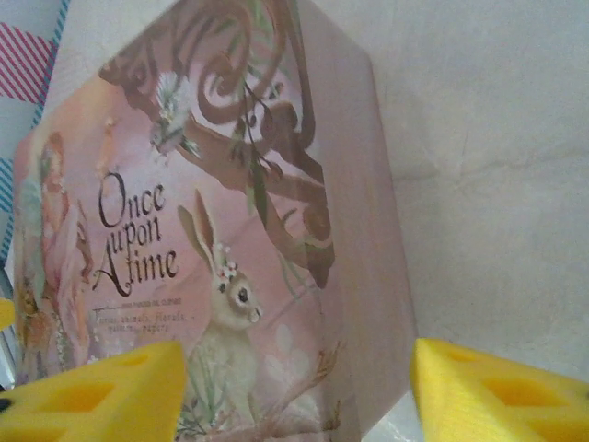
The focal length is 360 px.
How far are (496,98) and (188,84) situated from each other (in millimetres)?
127

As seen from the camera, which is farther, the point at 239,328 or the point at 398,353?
the point at 398,353

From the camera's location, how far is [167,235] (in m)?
0.145

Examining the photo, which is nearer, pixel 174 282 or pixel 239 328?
pixel 239 328

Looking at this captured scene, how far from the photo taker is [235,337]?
12.1 cm

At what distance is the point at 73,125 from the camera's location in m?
0.199

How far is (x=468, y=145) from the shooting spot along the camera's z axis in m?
0.157

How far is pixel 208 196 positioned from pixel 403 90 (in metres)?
0.111

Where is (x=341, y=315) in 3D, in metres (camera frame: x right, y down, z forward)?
(0.016, 0.029, 0.113)

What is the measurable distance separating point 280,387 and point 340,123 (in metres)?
0.095

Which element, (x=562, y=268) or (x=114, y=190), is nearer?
(x=562, y=268)

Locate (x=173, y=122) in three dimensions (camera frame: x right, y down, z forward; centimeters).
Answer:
(-4.7, -4.0, 14.4)

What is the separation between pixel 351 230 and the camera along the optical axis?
5.05 inches

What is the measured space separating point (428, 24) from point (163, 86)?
12.5 cm

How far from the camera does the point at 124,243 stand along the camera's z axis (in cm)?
16.5

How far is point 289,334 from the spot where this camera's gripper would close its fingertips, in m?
0.015

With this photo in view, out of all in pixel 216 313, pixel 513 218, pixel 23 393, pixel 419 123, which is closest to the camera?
pixel 23 393

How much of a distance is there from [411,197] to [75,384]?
14.9 centimetres

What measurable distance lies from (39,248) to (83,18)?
0.295m

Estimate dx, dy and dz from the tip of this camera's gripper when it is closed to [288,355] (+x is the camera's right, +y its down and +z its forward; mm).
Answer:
(-2, 5, 15)

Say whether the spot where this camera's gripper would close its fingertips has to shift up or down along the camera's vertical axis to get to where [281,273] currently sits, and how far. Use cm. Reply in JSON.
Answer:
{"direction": "up", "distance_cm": 2.0}

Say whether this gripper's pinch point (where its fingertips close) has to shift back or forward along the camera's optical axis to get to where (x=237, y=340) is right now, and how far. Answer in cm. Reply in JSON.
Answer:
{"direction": "forward", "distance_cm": 2.7}

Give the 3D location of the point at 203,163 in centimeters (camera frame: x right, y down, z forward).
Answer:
(-3.2, -2.2, 13.2)

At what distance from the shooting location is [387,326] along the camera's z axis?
0.462 ft

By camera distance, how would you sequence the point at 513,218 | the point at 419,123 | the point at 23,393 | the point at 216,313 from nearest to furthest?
the point at 23,393 < the point at 216,313 < the point at 513,218 < the point at 419,123

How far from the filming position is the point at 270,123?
0.115m

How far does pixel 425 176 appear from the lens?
6.61 inches
